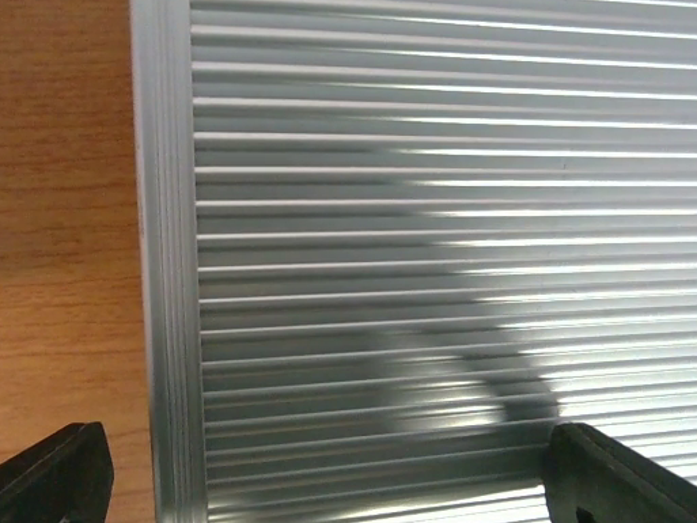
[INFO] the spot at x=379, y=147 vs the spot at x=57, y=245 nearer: The spot at x=379, y=147
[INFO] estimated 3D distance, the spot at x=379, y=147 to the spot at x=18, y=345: 4.2 in
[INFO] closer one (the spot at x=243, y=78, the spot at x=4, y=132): The spot at x=243, y=78
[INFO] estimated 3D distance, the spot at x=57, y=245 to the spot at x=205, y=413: 2.9 in
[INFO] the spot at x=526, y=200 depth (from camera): 3.5 in
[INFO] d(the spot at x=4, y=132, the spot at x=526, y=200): 4.7 in
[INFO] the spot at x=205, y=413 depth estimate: 3.2 in
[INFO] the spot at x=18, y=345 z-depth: 5.1 in
